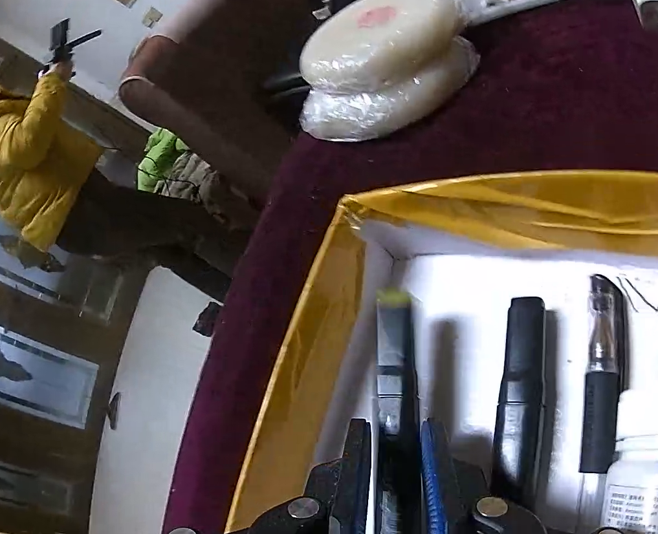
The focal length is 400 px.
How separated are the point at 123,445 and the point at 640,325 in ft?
8.428

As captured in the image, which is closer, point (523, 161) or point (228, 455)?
point (523, 161)

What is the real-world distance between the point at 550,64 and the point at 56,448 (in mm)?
3135

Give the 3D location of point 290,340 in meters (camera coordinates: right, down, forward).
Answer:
(-0.016, 0.030, 0.161)

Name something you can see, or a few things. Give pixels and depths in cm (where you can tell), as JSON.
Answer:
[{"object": "black pen", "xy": [522, 385], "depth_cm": 10.3}, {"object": "tray", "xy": [548, 204]}, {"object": "marker", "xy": [394, 463], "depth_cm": 10.1}]

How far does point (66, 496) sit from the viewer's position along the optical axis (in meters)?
2.071

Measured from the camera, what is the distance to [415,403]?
0.113 meters

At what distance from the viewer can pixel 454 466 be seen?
0.085 metres

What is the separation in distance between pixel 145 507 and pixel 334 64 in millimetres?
2136

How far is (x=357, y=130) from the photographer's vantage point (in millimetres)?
248

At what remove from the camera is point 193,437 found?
0.234 m

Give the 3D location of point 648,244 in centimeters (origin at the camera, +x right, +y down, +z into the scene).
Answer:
(10.2, -1.2, 9.9)

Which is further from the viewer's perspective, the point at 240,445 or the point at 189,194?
the point at 189,194

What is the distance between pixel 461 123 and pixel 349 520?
201mm

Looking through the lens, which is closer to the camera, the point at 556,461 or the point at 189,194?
the point at 556,461

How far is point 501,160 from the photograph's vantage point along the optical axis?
17.4 cm

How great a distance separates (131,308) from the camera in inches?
105.28

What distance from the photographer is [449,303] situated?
15.3 centimetres
